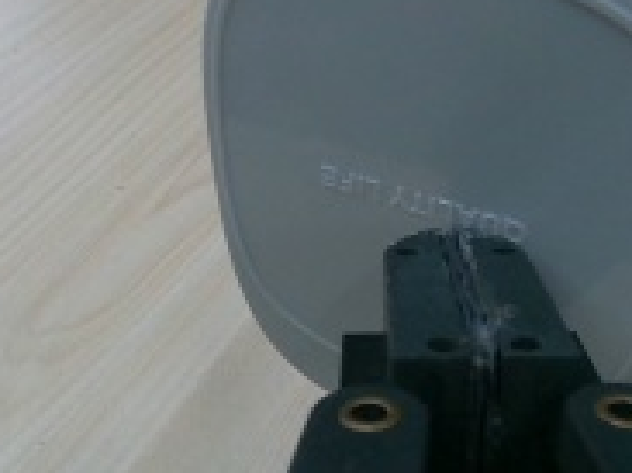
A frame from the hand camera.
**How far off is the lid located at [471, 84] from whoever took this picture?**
approx. 9 cm

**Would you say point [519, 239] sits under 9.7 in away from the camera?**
yes

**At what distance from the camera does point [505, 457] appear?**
approx. 8 cm

